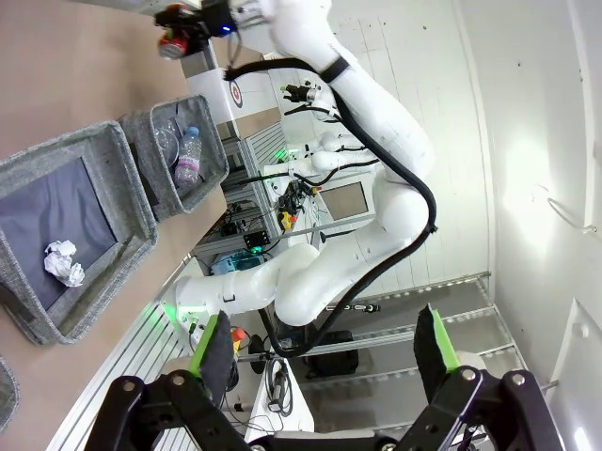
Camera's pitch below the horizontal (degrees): 12
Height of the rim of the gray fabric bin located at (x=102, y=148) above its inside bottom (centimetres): 8
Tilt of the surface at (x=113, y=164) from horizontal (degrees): 87
